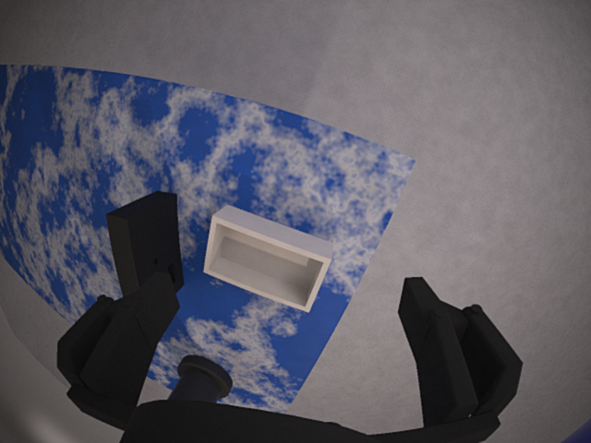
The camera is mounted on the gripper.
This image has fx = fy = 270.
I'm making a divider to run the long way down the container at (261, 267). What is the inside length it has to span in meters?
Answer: 0.099 metres
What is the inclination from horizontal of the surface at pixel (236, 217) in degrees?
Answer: 90 degrees
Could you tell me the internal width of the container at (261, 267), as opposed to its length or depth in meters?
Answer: 0.052 metres
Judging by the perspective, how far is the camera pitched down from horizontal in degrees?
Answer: 67 degrees
